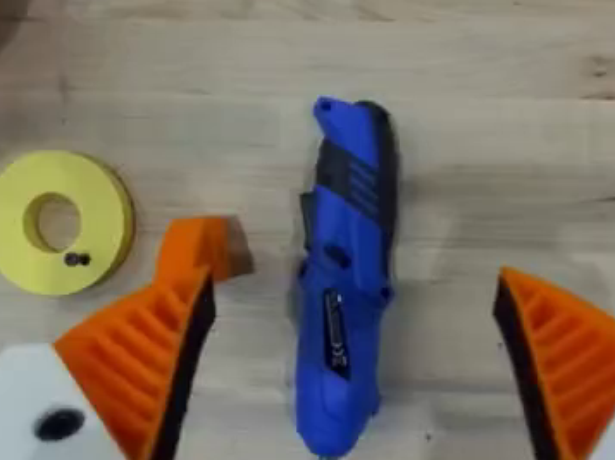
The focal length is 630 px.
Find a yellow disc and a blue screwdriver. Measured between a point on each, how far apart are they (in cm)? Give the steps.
Yellow disc: pixel (45, 174), depth ≈ 37.9 cm
Blue screwdriver: pixel (348, 207), depth ≈ 34.8 cm
Offset in the image plane ≈ 18.3 cm
Depth offset = 37.9 - 34.8 = 3.1 cm
Total distance = √(offset in the image plane² + depth offset²) = √(18.3² + 3.1²) = 18.6 cm
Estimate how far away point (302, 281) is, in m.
0.359
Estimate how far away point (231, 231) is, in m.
0.390
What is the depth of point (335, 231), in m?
0.349
